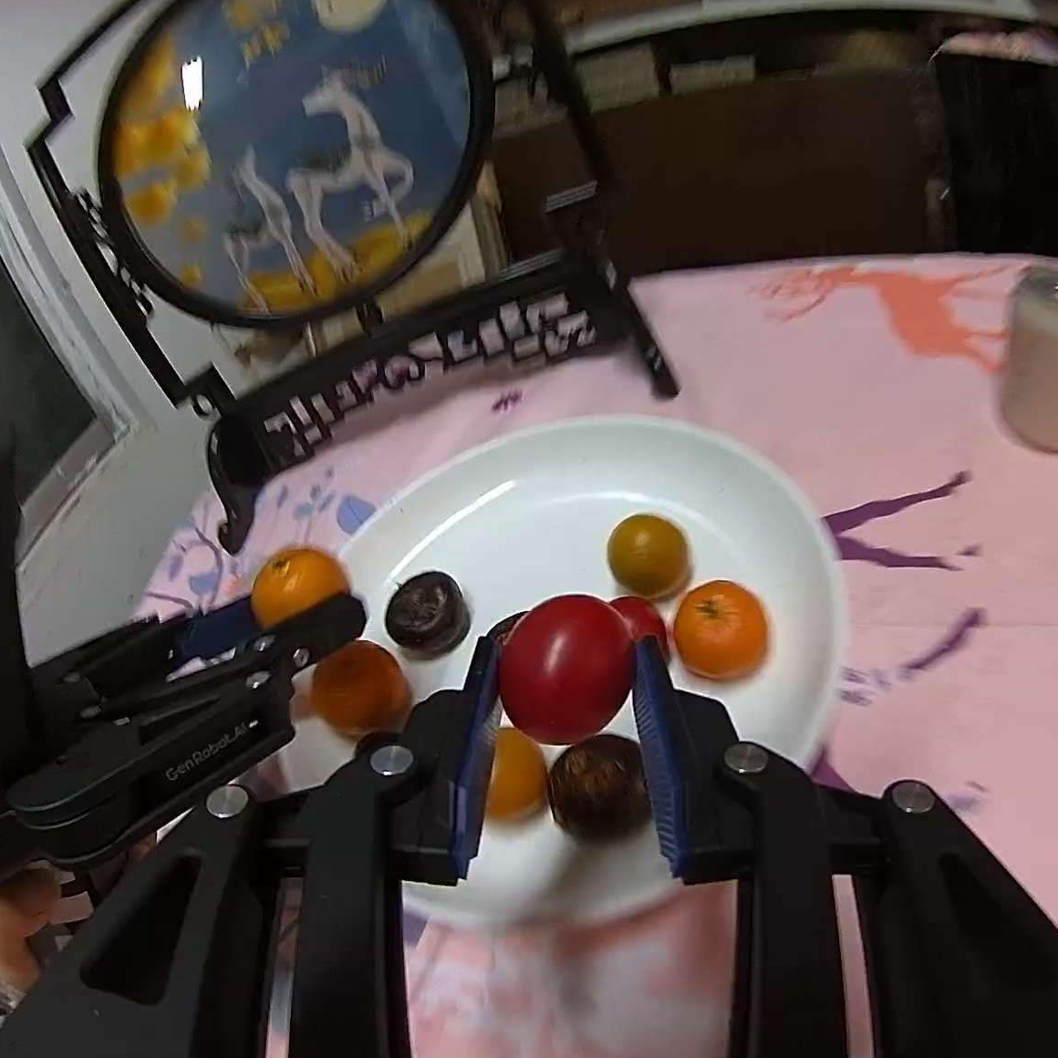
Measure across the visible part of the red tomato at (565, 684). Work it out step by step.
Real span ~ 3.2 cm
Opposite edges: (563, 744), (570, 594)
Span in the image = sqrt((570 - 563)**2 + (744 - 594)**2) = 150 px
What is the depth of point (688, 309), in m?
0.438
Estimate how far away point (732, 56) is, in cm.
74.0
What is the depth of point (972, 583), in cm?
19.7
